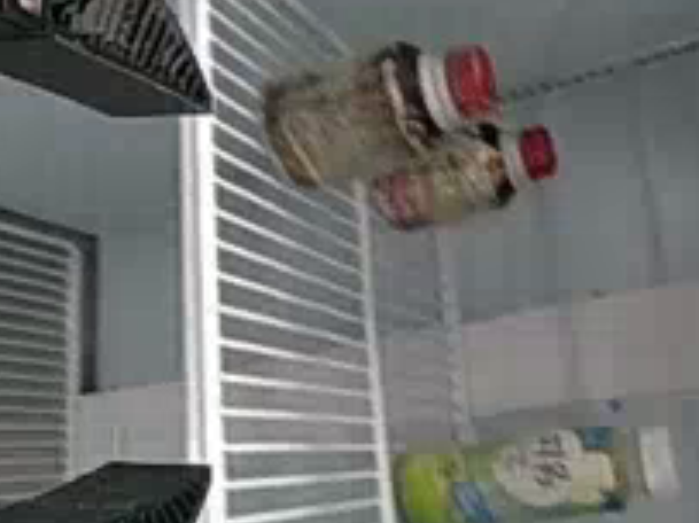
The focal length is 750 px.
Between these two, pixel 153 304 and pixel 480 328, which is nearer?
pixel 480 328

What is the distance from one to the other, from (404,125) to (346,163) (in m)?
0.045

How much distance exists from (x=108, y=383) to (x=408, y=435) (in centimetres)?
40.3

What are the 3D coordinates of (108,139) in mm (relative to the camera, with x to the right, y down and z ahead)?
(-208, -107, 703)

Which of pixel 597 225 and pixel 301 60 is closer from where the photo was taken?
pixel 301 60

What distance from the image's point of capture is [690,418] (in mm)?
557

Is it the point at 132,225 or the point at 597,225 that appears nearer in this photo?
the point at 597,225

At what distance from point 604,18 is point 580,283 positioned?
0.716ft

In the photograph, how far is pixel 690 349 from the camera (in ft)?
1.820

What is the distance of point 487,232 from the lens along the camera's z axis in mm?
679

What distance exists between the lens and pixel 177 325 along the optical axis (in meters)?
0.846

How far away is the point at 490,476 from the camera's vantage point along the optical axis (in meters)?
0.454

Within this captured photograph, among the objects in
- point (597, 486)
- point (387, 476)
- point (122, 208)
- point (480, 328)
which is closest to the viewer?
point (597, 486)

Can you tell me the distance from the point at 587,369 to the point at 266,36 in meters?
0.353

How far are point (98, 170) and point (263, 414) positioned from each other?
1.485 ft

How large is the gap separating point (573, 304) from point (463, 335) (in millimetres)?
102

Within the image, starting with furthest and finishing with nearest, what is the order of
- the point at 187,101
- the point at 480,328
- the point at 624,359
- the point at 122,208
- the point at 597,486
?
the point at 122,208 → the point at 480,328 → the point at 624,359 → the point at 597,486 → the point at 187,101

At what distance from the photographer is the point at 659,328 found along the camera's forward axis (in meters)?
0.570

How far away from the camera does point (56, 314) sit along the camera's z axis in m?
0.871

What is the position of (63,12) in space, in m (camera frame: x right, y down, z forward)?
(-0.052, -0.046, 0.150)

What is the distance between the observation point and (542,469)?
43.9cm

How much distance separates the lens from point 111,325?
2.931 feet

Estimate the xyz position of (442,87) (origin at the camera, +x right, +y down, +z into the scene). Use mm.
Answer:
(51, -92, 398)
